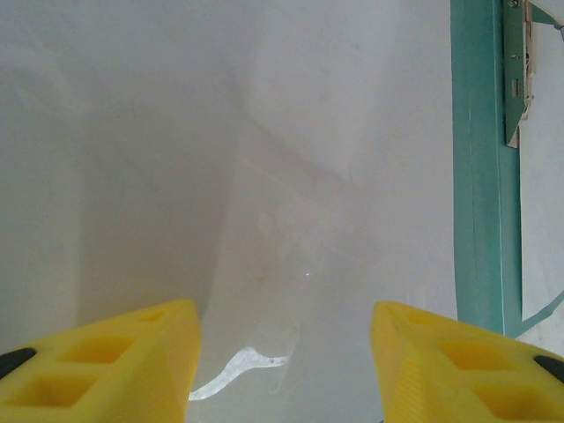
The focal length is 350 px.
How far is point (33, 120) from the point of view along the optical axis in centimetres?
7.1

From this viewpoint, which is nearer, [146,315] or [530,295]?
[146,315]

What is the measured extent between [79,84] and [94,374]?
6.0 centimetres

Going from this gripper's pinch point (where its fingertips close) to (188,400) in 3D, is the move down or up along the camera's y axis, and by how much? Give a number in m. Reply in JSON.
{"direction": "down", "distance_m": 0.020}

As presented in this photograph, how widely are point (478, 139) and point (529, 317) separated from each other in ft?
0.385

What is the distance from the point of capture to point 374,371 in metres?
0.132

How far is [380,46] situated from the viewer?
4.85 inches

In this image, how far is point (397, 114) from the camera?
0.130 m

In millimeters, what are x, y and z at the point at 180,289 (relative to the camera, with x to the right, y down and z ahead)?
(-26, 21, 90)

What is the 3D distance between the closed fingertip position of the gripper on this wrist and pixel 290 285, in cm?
1.5

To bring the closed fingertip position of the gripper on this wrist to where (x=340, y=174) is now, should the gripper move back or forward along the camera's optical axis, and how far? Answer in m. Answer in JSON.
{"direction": "forward", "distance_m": 0.021}

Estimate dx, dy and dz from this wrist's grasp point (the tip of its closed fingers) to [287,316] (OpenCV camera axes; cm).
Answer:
(0.1, 0.4, 1.3)

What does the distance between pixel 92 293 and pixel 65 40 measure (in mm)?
56

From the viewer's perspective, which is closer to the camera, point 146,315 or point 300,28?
point 146,315

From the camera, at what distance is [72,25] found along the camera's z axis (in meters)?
0.074

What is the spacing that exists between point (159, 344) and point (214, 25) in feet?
0.259

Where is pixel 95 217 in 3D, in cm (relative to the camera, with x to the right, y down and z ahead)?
(-4.2, 0.2, 7.8)

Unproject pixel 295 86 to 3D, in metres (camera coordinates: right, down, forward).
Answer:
(0.005, -0.038, 0.105)

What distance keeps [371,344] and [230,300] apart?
41mm

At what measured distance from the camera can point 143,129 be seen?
0.271 ft

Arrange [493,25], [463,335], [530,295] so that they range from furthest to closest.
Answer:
1. [530,295]
2. [493,25]
3. [463,335]

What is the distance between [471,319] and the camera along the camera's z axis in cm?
16.5

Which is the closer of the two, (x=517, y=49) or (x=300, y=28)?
(x=300, y=28)

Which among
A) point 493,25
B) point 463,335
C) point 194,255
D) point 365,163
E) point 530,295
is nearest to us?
point 463,335

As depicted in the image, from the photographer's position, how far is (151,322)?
75 millimetres

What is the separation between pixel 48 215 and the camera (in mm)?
73

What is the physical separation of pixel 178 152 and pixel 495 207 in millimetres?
158
